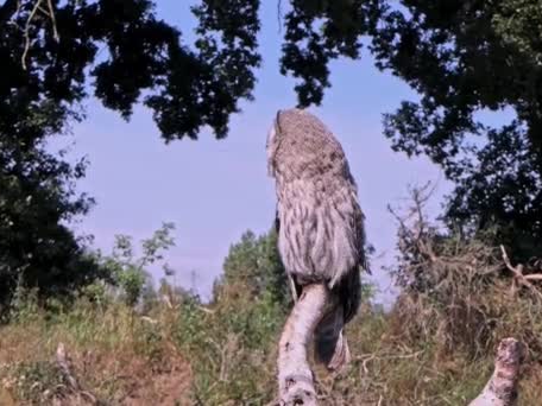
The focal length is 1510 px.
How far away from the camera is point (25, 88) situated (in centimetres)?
1561

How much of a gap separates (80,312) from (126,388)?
4.35ft

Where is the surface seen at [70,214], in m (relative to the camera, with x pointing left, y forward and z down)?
(2.05, 15.55, 0.12)

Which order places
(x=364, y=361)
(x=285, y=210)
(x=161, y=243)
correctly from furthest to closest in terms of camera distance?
(x=161, y=243), (x=364, y=361), (x=285, y=210)

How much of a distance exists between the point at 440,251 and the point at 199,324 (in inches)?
91.1

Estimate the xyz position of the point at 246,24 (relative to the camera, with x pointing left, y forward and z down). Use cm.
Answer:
(25, 1567, -185)

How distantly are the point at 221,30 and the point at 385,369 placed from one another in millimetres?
4595

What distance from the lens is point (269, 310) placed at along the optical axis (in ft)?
47.6

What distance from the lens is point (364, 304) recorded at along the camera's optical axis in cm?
1398

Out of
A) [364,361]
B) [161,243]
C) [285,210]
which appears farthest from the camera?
[161,243]

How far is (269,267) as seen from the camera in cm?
1710

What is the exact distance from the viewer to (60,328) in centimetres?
1387

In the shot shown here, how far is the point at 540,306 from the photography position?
1291cm

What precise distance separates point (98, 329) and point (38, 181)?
84.5 inches

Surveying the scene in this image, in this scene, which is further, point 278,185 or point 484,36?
point 484,36

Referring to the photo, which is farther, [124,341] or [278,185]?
[124,341]

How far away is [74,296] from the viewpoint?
14976 mm

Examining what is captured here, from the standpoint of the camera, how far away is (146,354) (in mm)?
13786

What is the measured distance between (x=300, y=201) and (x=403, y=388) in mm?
7632

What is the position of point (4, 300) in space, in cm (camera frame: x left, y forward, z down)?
(261, 1484, 96)

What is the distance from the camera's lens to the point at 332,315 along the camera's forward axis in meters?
5.21

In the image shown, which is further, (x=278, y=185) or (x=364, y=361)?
(x=364, y=361)

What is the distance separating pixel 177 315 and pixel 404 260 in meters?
2.22
